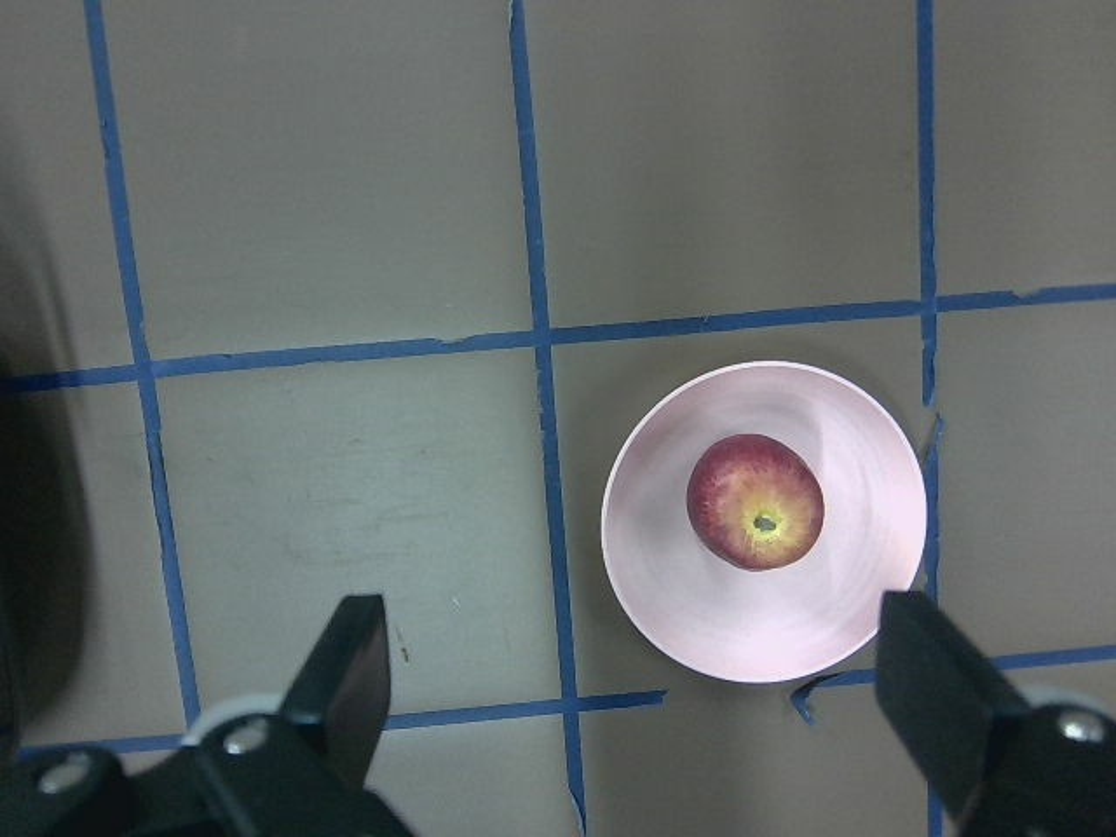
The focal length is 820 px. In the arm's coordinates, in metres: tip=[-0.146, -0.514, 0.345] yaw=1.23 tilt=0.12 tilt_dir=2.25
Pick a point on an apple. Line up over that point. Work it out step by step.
Apple: pixel (754, 496)
Going straight down, the gripper lands at: (569, 420)
Gap right in the picture ≈ 0.096 m
Gap up in the picture ≈ -0.034 m
Picture right, in the arm's axes = (cos(yaw), sin(yaw)) = (cos(1.23), sin(1.23)) = (0.334, 0.942)
Picture up, in the arm's axes = (-sin(yaw), cos(yaw)) = (-0.942, 0.334)
Move = gap right · picture right + gap up · picture up = 0.096 · (0.334, 0.942) + (-0.034) · (-0.942, 0.334) = (0.064, 0.079) m
Goal = tip + move = (-0.146, -0.514) + (0.064, 0.079) = (-0.082, -0.435) m
Distance to move = √(0.064² + 0.079²) = 0.102 m
Already lined up (within 0.02 m)? 0.102 ≥ 0.02, so no
